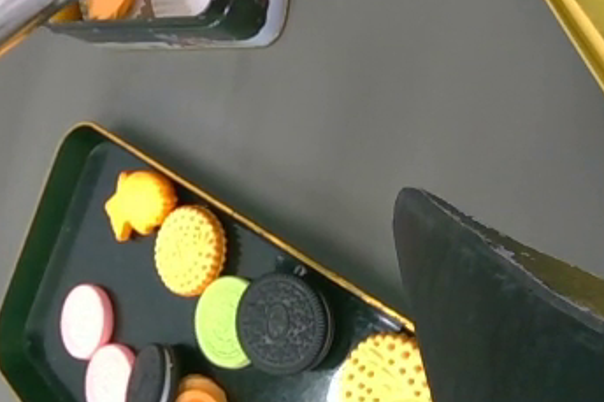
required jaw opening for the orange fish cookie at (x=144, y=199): 1.4 inches
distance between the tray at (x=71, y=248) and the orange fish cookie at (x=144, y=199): 3.9 inches
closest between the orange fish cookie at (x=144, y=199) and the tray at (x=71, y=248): The orange fish cookie
